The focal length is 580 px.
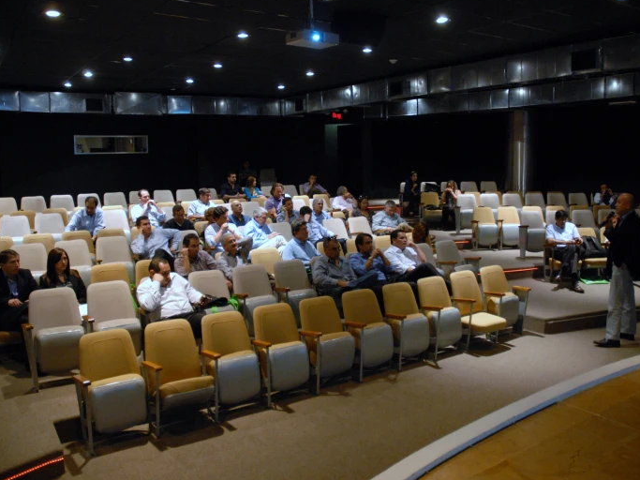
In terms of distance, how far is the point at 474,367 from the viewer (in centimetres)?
534

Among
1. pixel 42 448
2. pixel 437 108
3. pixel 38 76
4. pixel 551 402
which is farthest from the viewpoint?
pixel 437 108

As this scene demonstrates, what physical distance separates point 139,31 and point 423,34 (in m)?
3.77

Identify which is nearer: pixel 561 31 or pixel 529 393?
pixel 529 393

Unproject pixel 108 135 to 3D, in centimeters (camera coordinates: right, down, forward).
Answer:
(-506, -250, 1401)

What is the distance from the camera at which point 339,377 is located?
5.09 meters

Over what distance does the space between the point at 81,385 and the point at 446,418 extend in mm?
2533

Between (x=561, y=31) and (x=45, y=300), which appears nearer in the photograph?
(x=45, y=300)

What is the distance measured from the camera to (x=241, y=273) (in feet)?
19.1

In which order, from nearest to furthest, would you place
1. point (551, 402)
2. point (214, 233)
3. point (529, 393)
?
1. point (551, 402)
2. point (529, 393)
3. point (214, 233)

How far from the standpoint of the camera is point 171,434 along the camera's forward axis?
13.2 feet

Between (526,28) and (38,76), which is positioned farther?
(38,76)

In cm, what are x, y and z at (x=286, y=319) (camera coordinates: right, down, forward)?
(-28, 66, 486)

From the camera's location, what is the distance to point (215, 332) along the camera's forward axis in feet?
14.8

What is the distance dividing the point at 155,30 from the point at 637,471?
6.99 metres

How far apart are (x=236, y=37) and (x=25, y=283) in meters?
4.45

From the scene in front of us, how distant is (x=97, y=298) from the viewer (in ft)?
16.4

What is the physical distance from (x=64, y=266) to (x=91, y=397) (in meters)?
1.97

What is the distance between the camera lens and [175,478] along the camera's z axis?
11.3 ft

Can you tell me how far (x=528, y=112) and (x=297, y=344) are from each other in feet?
30.5

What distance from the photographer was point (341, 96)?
1332 centimetres

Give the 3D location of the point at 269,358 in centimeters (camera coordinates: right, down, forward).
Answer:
(-39, 91, 445)

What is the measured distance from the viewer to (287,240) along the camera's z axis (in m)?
8.12
